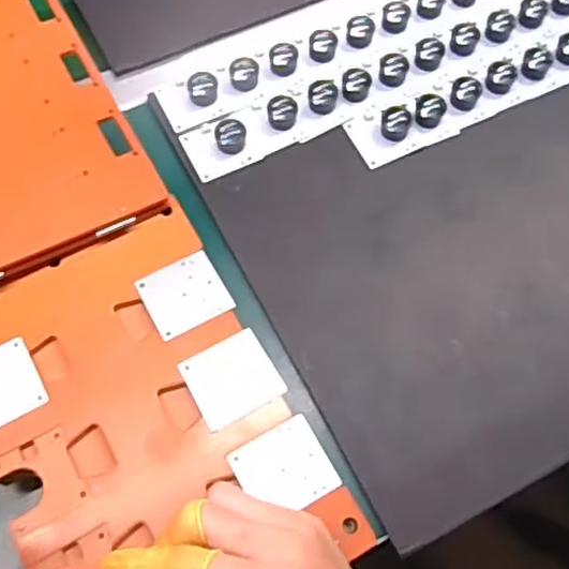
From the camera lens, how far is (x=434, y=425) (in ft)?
1.42

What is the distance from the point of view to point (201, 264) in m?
0.44

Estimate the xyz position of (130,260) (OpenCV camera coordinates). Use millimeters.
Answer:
(-95, -15, 435)

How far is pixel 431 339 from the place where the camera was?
0.45m

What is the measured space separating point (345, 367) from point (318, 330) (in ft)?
0.09

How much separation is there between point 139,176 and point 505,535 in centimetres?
71.0

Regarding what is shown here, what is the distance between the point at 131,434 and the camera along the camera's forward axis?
0.39 meters

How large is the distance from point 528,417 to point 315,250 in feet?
0.56

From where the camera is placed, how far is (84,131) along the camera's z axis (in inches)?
17.75

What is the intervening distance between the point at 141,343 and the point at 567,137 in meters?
0.34

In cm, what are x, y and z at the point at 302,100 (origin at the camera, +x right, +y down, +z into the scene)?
(1.3, -13.6, 52.1)

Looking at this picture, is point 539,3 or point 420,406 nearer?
point 420,406

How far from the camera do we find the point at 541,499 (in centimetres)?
92.7

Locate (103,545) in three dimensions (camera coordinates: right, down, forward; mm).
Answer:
(-94, 136, 367)

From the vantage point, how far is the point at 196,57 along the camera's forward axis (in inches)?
21.73

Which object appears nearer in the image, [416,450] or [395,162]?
[416,450]

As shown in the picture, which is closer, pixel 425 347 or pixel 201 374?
pixel 201 374

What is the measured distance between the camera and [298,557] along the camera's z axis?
318mm

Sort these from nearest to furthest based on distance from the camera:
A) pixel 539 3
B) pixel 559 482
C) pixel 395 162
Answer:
pixel 395 162, pixel 539 3, pixel 559 482

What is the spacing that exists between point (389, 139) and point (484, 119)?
3.06 inches

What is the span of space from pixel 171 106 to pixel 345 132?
13.0 cm

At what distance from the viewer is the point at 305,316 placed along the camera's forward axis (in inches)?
17.92

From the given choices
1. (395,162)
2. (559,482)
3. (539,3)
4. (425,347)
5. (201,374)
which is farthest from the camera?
(559,482)
